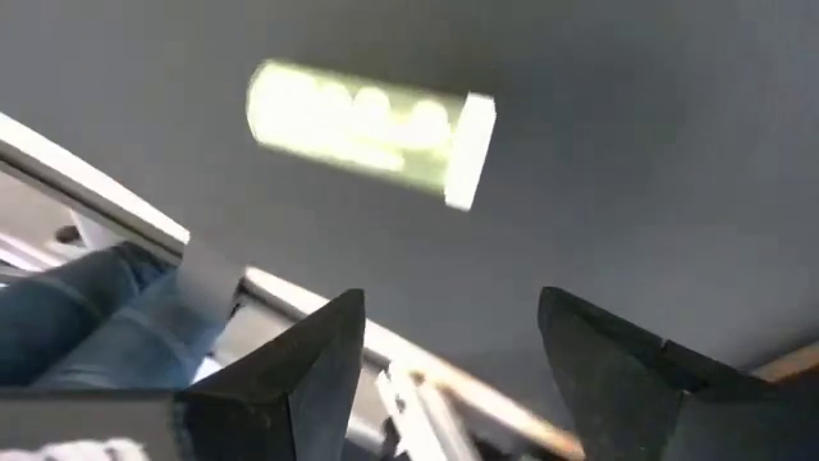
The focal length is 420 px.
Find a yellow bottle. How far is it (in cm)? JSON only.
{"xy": [371, 128], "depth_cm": 11.5}
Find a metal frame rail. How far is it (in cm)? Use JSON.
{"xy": [88, 179], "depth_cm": 16.4}
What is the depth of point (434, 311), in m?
0.170
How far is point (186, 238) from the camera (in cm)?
17.4
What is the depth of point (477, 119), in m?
0.114
